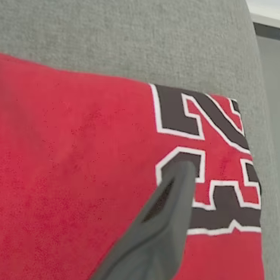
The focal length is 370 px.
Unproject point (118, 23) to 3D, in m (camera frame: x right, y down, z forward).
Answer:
(-0.012, -0.072, 0.247)

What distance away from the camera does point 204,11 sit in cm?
27.9

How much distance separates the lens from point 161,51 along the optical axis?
25.0cm

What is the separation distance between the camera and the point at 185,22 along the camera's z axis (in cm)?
26.8

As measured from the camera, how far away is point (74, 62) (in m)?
0.227

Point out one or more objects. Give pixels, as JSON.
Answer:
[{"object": "printed number", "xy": [206, 112]}]

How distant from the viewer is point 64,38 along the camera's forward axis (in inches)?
9.09

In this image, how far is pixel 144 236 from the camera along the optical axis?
84 mm

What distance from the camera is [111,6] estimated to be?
251 millimetres

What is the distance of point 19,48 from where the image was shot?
8.69 inches

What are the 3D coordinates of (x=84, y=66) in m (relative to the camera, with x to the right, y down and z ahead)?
(-0.029, -0.041, 0.227)
